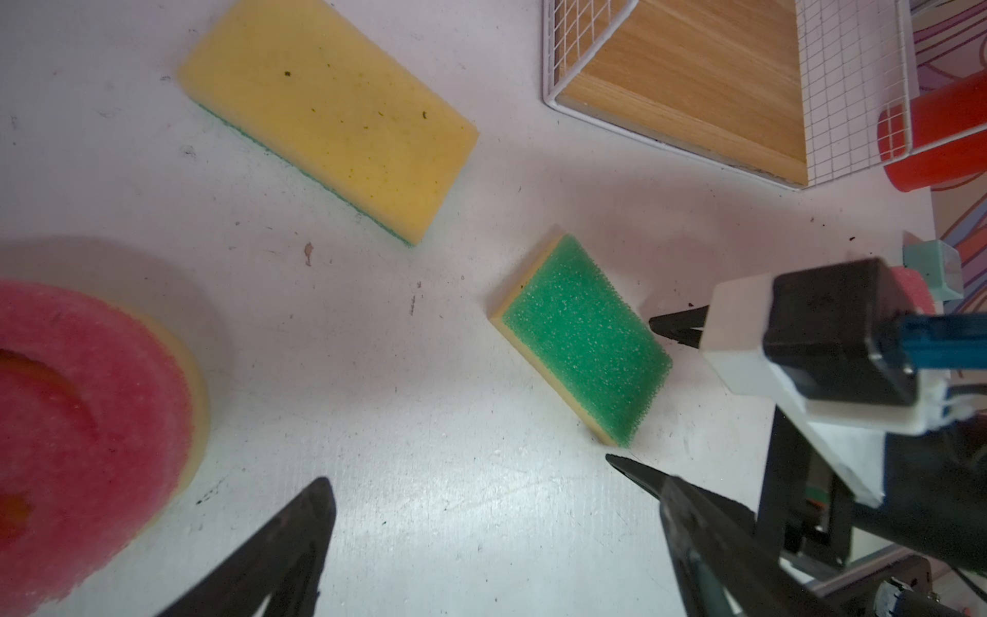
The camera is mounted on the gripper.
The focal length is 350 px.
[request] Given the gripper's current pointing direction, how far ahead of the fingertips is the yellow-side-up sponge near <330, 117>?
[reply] Looks like 11.7 cm.
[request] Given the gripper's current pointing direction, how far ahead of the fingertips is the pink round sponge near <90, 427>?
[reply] Looks like 1.9 cm.
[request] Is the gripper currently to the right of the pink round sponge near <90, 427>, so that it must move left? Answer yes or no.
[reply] yes
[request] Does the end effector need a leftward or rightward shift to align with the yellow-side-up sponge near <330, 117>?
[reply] My answer: left.
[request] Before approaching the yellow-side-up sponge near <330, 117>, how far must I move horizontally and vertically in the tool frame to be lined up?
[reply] It's 7.7 cm to the left and 8.8 cm up in the gripper's frame.
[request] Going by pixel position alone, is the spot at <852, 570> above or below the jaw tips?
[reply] The spot at <852, 570> appears below the jaw tips in the 2D image.
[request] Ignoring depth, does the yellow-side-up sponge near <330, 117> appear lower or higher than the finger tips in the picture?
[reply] The yellow-side-up sponge near <330, 117> is higher in the picture.
